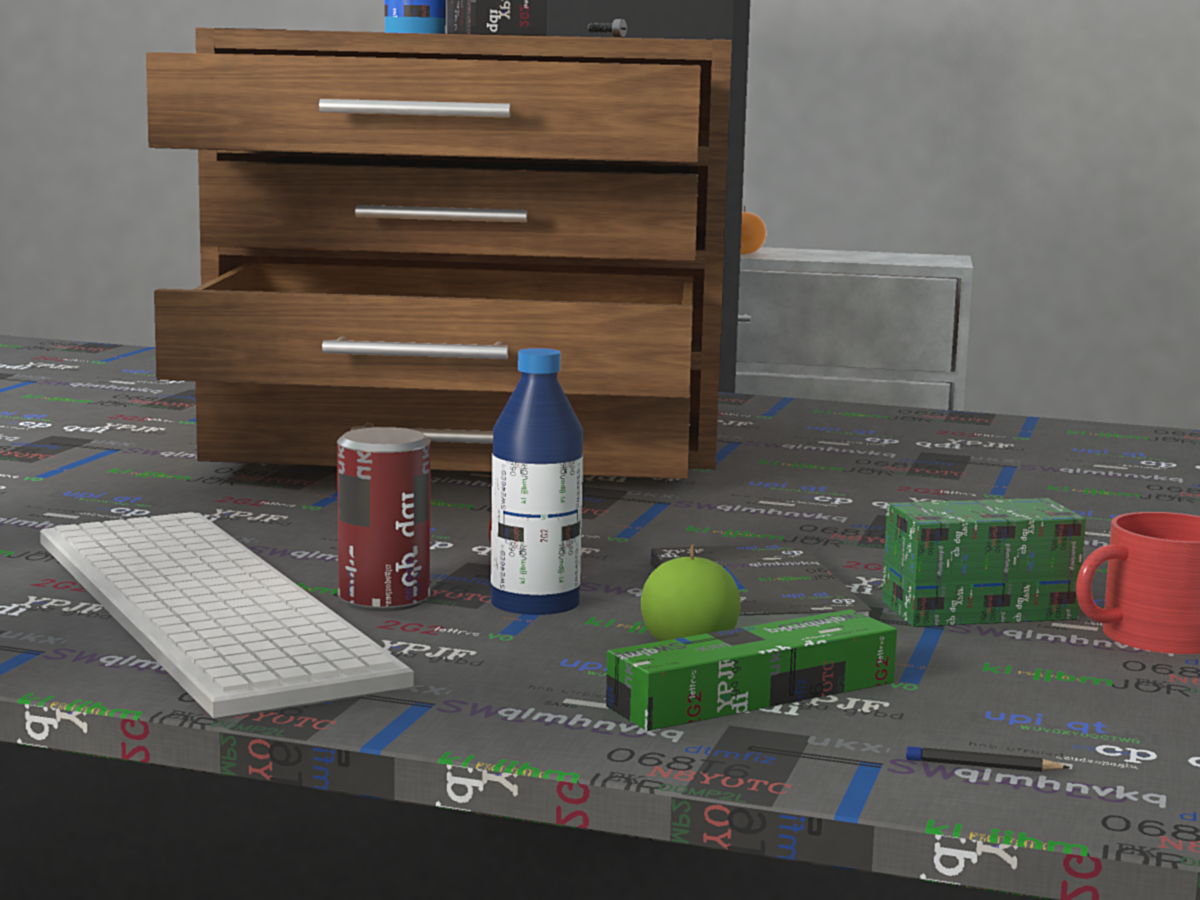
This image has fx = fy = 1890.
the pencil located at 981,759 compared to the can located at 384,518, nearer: pencil
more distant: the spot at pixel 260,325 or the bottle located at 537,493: spot at pixel 260,325
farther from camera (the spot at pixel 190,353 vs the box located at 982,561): spot at pixel 190,353
